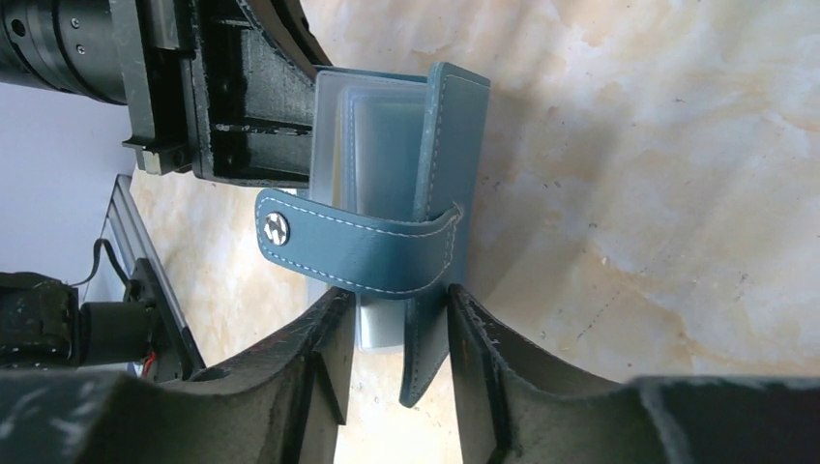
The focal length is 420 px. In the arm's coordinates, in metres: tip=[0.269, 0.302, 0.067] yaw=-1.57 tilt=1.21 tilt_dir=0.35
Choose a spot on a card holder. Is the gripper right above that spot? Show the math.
Card holder: pixel (371, 237)
Spot straight below the gripper: (398, 292)
Error right in the image ≈ 0.022 m (as if seen from straight overhead; perspective puts the point's pixel left of the landing spot)
Error up in the image ≈ 0.012 m
Image right, in the arm's axes = (cos(yaw), sin(yaw)) = (cos(-1.57), sin(-1.57)) = (0.001, -1.000)
Image up, in the arm's axes = (-sin(yaw), cos(yaw)) = (1.000, 0.001)
Move = error right × image right + error up × image up = 0.022 × (0.001, -1.000) + 0.012 × (1.000, 0.001) = (0.012, -0.022) m
Goal = tip + move = (0.269, 0.302) + (0.012, -0.022) = (0.281, 0.280) m
Distance to move = √(0.012² + (-0.022)²) = 0.025 m
Lined up (within 0.02 m)? 0.025 ≥ 0.02, so no
